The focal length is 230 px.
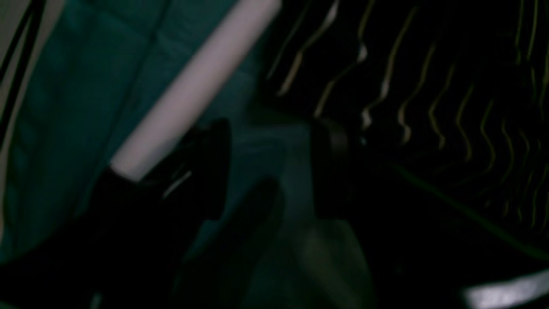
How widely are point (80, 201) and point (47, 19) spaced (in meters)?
0.073

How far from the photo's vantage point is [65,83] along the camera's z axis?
9.0 centimetres

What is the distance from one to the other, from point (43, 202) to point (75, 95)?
0.146 feet

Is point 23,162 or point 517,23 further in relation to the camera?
point 517,23

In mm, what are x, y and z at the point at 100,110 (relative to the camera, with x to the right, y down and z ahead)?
(-73, -19, 95)

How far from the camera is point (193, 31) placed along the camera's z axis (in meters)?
0.105

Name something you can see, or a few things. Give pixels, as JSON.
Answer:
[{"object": "shirt", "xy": [428, 94]}]

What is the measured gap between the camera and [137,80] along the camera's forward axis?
0.327ft

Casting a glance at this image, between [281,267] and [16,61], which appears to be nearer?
[16,61]

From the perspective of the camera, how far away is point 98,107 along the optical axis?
0.095 meters

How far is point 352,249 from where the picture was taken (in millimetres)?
154

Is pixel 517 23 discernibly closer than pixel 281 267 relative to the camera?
No

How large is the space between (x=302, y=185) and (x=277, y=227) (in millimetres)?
28

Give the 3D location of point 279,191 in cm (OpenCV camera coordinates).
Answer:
(0.0, 2.0, 13.2)

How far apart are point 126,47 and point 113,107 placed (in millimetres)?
26

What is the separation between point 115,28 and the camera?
95 millimetres

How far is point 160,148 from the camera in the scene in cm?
9.4

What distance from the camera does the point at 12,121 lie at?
0.287 ft
